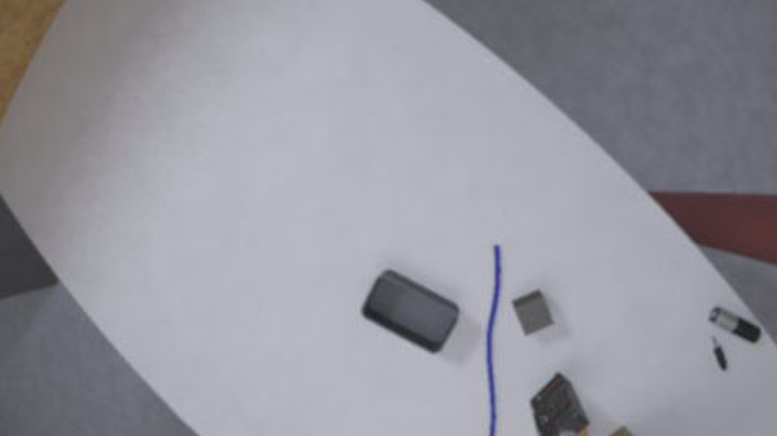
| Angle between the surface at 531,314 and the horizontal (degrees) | 0° |
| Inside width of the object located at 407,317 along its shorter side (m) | 0.046 m |
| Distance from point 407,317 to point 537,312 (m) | 0.139 m |
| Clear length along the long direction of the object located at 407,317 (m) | 0.088 m |
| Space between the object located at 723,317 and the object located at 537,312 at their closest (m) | 0.191 m |
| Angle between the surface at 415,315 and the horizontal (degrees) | 0° |
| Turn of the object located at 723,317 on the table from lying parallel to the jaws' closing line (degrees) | 24° |
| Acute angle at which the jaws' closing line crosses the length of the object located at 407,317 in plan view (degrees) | 28° |
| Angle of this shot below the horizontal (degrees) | 80° |
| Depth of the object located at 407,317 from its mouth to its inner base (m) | 0.032 m |
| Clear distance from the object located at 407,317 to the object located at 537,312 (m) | 0.056 m |
